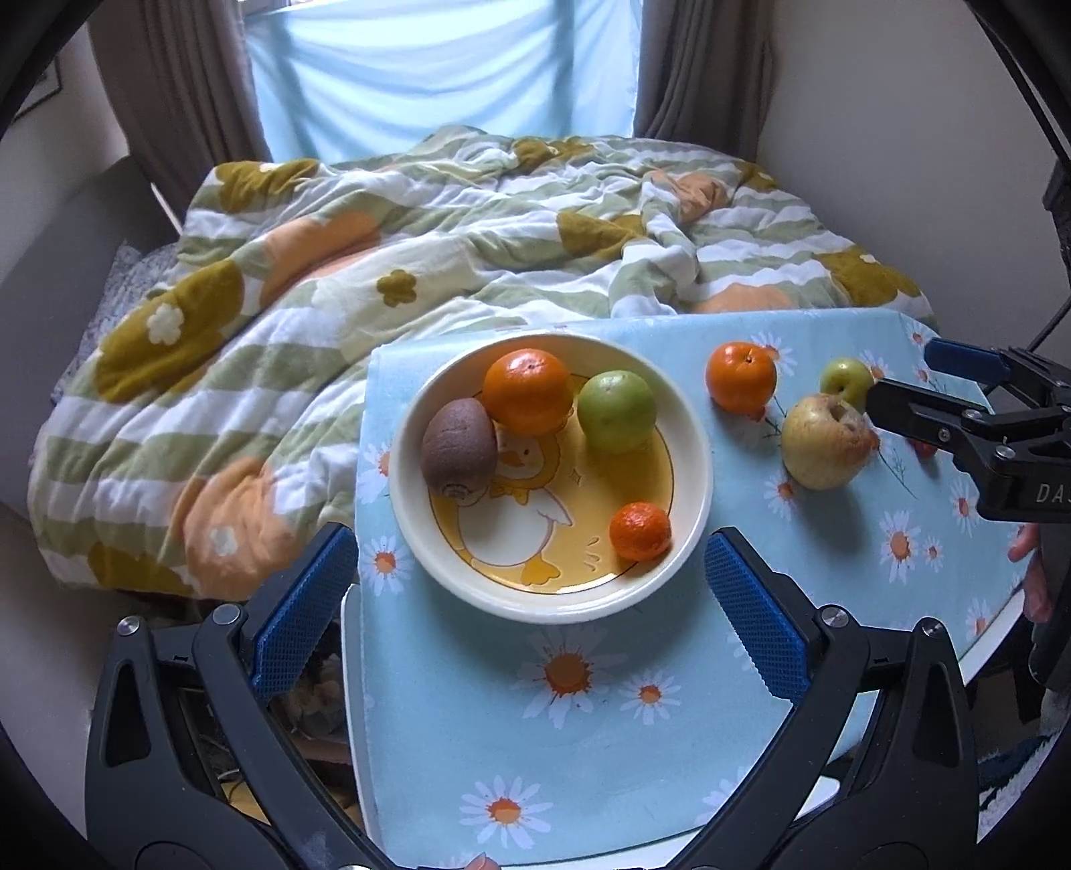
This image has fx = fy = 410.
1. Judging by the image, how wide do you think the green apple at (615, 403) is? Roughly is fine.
5 cm
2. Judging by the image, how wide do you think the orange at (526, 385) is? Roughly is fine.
6 cm
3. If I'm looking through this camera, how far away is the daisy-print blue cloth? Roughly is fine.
18 cm
